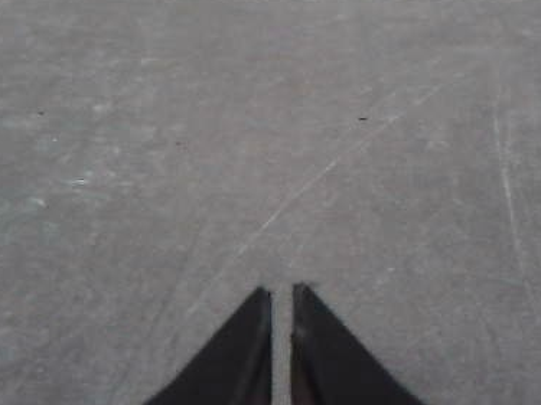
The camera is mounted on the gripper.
From where the camera stands, is the surface at (481, 343) or the surface at (98, 13) closer? Format: JSON

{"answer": "surface at (481, 343)"}

Find the distance between the surface at (62, 49) and the camera. Measure in centimetres. A rough figure will do. Format: JSON

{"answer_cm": 55}

Which is closer: the surface at (403, 359), the surface at (247, 209)? Format: JSON

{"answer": "surface at (403, 359)"}

What's the 3D distance the surface at (62, 49) to the surface at (537, 252)? Measure in centimetres. A rough figure will do. Format: JSON

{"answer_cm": 41}

Please compute the straight-line distance between the surface at (247, 209) and the surface at (403, 359). Measure in centimetres. A rough figure will do. Format: JSON

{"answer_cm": 13}

Between the surface at (481, 343) and the surface at (178, 362), what's the distance? Measure in centimetres. A rough figure will do. Format: JSON

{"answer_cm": 13}

